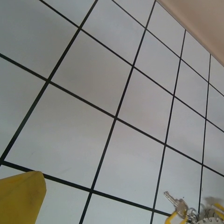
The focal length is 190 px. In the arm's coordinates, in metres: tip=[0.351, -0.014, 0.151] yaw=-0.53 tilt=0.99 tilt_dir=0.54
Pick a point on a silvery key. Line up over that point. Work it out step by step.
Silvery key: pixel (174, 199)
Going straight down, the gripper lands at: (58, 181)
Gap right in the picture ≈ 0.178 m
Gap up in the picture ≈ -0.025 m
Picture right, in the arm's axes = (cos(yaw), sin(yaw)) = (cos(-0.53), sin(-0.53)) = (0.863, -0.506)
Picture up, in the arm's axes = (-sin(yaw), cos(yaw)) = (0.506, 0.863)
Move = gap right × picture right + gap up × picture up = 0.178 × (0.863, -0.506) + (-0.025) × (0.506, 0.863) = (0.141, -0.112) m
Goal = tip + move = (0.351, -0.014) + (0.141, -0.112) = (0.492, -0.126) m
Length of the move = √(0.141² + (-0.112)²) = 0.180 m
Already lined up (within 0.02 m)? 0.180 ≥ 0.02, so no
